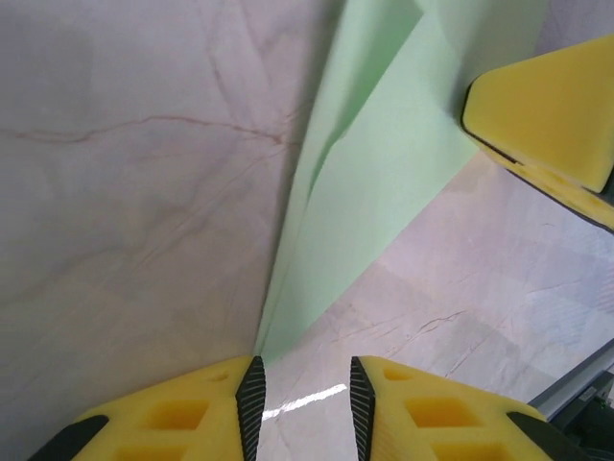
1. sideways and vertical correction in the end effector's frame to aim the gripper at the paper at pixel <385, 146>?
You'd move 21 mm right and 49 mm up.
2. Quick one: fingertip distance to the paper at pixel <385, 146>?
I'd put it at 62 mm.
